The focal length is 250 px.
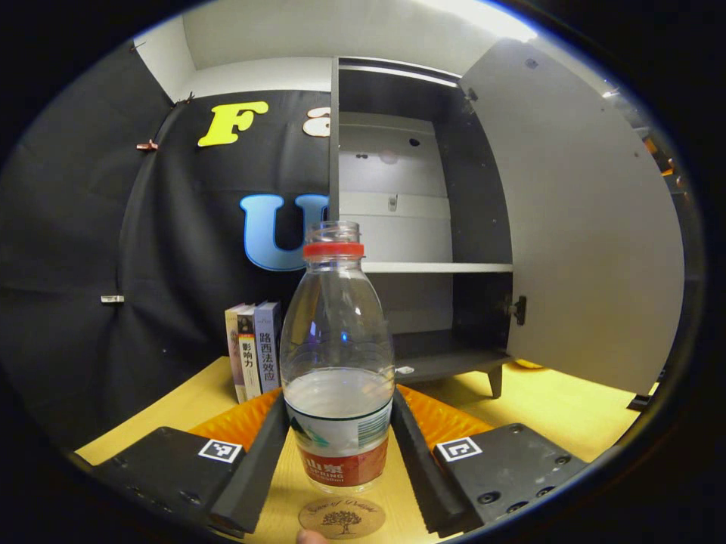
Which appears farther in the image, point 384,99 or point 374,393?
point 384,99

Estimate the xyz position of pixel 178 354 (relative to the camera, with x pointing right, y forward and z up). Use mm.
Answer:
(-730, 719, -377)

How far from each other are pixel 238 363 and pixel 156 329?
593 mm

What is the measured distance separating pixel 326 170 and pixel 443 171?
447 millimetres

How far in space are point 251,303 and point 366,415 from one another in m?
0.806

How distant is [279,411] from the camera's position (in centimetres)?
10.0

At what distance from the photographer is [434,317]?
2.263 feet

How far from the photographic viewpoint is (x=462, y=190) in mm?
643

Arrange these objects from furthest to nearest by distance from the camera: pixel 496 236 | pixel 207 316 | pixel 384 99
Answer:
1. pixel 207 316
2. pixel 384 99
3. pixel 496 236

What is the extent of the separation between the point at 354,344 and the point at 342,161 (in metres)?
0.723

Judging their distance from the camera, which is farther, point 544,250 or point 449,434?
point 544,250

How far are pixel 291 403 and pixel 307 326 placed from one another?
0.047 meters

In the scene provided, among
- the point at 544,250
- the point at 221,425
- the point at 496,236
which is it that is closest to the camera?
the point at 221,425

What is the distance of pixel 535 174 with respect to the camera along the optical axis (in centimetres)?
34.3

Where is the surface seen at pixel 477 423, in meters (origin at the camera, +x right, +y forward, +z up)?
(0.054, 0.081, -0.077)

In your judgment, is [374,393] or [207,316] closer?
[374,393]

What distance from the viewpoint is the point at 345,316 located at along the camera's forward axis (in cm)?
10.5

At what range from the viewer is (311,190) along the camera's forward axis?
862 mm

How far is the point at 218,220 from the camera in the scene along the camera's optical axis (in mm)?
766

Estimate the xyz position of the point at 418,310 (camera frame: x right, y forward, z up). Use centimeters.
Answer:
(16.0, 68.0, -12.5)

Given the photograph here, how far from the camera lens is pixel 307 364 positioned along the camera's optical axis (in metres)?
0.100

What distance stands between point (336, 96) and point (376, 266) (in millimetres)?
399

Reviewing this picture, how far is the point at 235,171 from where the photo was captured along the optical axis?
784 millimetres
